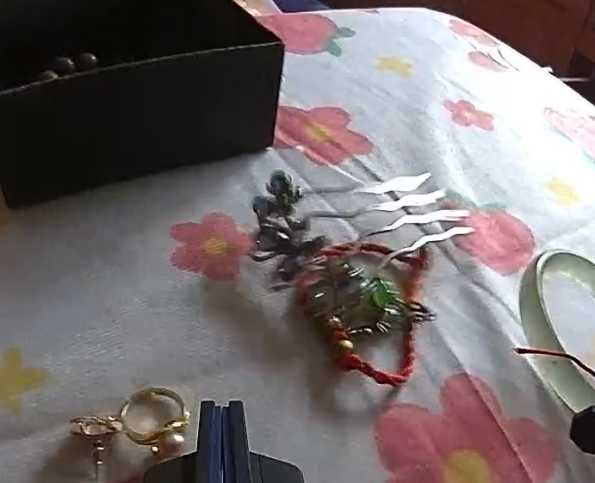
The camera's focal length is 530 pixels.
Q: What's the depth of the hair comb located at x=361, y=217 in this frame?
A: Roughly 222 mm.
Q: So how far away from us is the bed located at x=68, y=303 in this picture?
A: Roughly 170 mm.
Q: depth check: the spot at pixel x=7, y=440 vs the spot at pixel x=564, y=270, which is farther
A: The spot at pixel x=564, y=270.
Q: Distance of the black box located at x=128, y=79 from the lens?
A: Roughly 186 mm.
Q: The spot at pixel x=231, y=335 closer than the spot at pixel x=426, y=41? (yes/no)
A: Yes.
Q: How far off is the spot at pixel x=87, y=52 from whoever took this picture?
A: Roughly 276 mm.
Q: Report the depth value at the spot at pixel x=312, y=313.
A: Roughly 181 mm.
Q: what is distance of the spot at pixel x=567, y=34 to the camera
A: Roughly 1138 mm.
